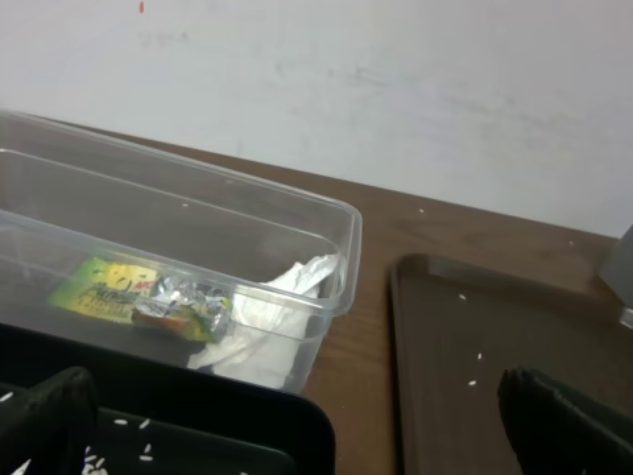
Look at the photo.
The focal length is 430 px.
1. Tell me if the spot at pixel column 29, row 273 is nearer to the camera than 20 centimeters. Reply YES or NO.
NO
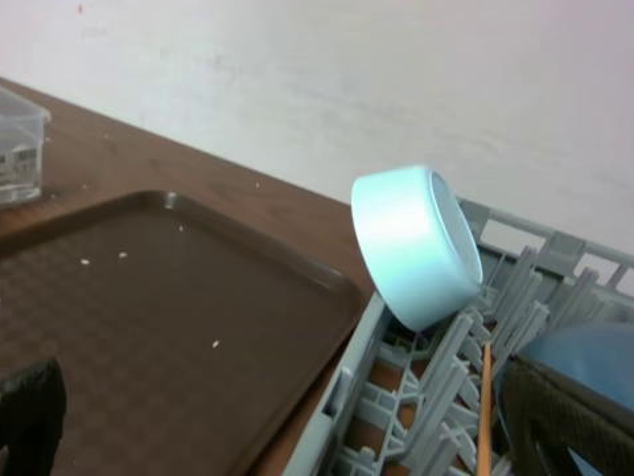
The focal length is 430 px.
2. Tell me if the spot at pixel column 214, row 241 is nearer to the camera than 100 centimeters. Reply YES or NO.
YES
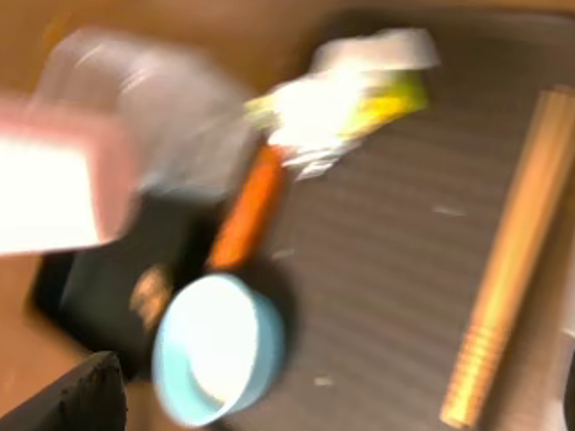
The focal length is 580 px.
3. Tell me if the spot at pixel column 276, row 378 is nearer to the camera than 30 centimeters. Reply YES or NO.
NO
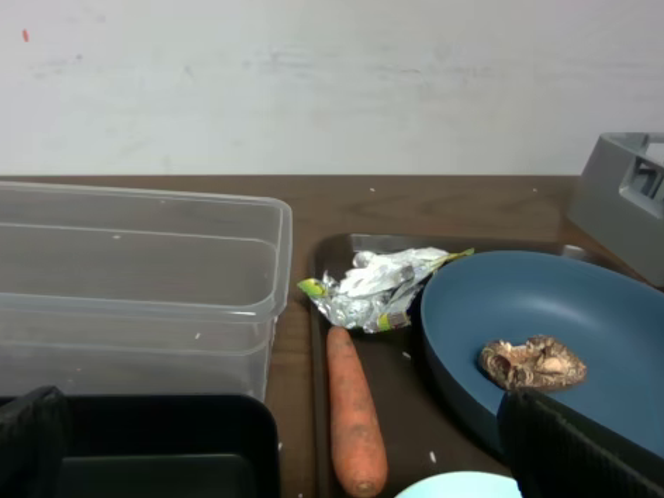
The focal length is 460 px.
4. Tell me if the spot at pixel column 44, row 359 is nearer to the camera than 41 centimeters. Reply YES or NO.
YES
